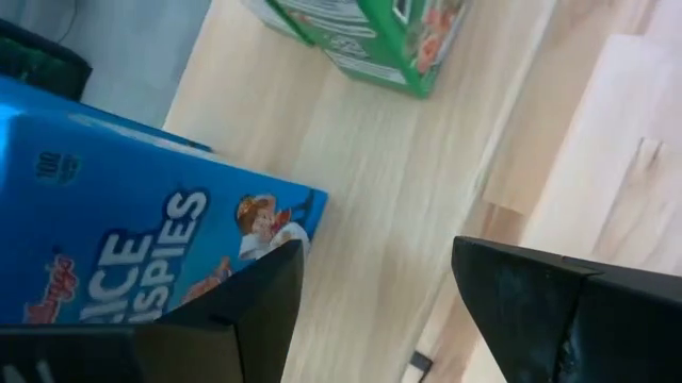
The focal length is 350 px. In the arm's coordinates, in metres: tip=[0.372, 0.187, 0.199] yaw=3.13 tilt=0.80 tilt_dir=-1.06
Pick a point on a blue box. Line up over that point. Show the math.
Blue box: at (135, 219)
Going straight down, the gripper lands at: (415, 268)
Offset right in the image ≈ -0.041 m
Offset up in the image ≈ 0.005 m
Image right, in the arm's axes = (cos(yaw), sin(yaw)) = (cos(3.13), sin(3.13)) = (-1.000, 0.012)
Image up, in the arm's axes = (-sin(yaw), cos(yaw)) = (-0.012, -1.000)
Move = offset right × image right + offset up × image up = -0.041 × (-1.000, 0.012) + 0.005 × (-0.012, -1.000) = (0.041, -0.005) m
New position = tip + move = (0.372, 0.187) + (0.041, -0.005) = (0.413, 0.182) m
Distance to move = √(0.041² + (-0.005)²) = 0.041 m
Lined up already (within 0.02 m)? 0.041 ≥ 0.02, so no
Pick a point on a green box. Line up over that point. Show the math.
Green box: at (385, 38)
Going straight down, the gripper lands at: (415, 268)
Offset right in the image ≈ 0.013 m, after correcting for the viewing angle (in raw pixels, the point is left of the landing spot)
Offset up in the image ≈ 0.063 m
Image right, in the arm's axes = (cos(yaw), sin(yaw)) = (cos(3.13), sin(3.13)) = (-1.000, 0.012)
Image up, in the arm's axes = (-sin(yaw), cos(yaw)) = (-0.012, -1.000)
Move = offset right × image right + offset up × image up = 0.013 × (-1.000, 0.012) + 0.063 × (-0.012, -1.000) = (-0.014, -0.063) m
New position = tip + move = (0.372, 0.187) + (-0.014, -0.063) = (0.358, 0.124) m
Distance to move = √((-0.014)² + (-0.063)²) = 0.065 m
Lined up already (within 0.02 m)? 0.065 ≥ 0.02, so no
